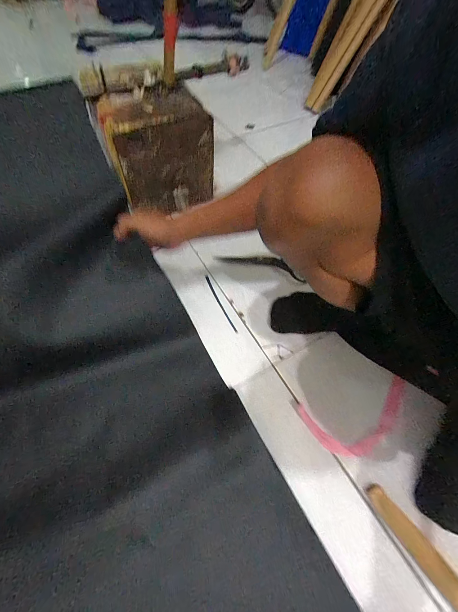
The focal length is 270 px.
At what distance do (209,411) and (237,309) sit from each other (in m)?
0.23

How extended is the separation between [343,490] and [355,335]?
0.28 meters

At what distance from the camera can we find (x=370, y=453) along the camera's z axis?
464 mm

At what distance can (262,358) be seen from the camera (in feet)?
1.80

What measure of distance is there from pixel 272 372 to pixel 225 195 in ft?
1.12

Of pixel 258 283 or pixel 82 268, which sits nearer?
pixel 82 268

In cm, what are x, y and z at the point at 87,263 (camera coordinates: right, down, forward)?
(-25.2, -7.6, 46.0)

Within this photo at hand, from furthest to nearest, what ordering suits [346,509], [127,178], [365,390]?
[127,178], [365,390], [346,509]

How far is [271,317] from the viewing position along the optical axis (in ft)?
1.96

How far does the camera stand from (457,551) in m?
0.41

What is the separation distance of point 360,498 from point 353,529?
0.04 meters

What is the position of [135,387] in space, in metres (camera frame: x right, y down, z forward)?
(-0.183, 0.157, 0.511)

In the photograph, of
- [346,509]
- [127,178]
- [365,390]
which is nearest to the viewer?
[346,509]

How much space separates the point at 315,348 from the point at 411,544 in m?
0.33

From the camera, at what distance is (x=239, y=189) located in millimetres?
446

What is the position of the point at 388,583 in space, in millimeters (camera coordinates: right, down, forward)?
(225, 394, 391)

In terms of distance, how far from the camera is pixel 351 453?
1.516 feet

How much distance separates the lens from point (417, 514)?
42.9 centimetres

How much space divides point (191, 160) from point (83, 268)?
1.339 ft

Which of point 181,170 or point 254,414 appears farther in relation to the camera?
point 181,170

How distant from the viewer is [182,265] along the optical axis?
25.22 inches

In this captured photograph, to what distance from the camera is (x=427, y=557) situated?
0.41m
